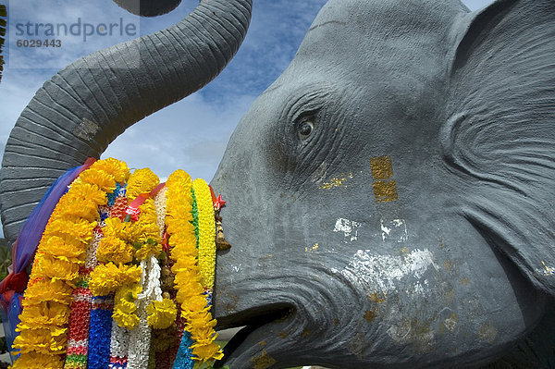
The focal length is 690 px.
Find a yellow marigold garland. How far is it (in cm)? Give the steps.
Pixel: (190, 264)
Edges: (177, 172), (204, 361)
Size in pixels = sqrt((204 - 177)^2 + (361 - 172)^2) = 191 px
True size: about 33.6 cm
Distance = focal length * true size / size in pixels = 690 * 33.6 / 191 = 121.4 cm
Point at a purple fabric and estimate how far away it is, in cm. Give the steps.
Pixel: (40, 220)
Edges: (14, 272), (76, 166)
Size in pixels = sqrt((76 - 14)^2 + (272 - 166)^2) = 123 px
True size: about 22.3 cm
Distance = focal length * true size / size in pixels = 690 * 22.3 / 123 = 125.1 cm
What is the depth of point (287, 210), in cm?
130.6
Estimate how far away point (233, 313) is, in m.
1.256
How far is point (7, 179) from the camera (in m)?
1.323
